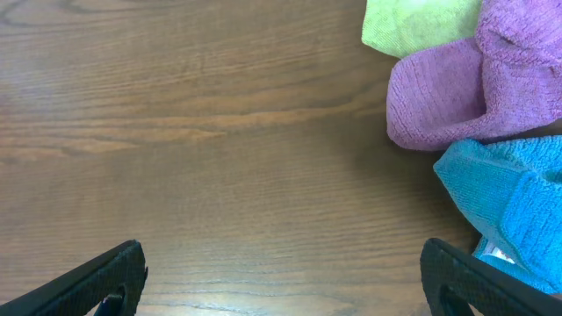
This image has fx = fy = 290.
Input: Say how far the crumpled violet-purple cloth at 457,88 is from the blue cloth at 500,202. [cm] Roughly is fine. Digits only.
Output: 13
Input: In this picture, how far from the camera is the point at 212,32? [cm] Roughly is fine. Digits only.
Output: 36
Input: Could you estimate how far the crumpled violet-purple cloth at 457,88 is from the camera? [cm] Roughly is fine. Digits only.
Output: 27
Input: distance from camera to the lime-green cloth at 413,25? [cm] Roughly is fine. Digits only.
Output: 29
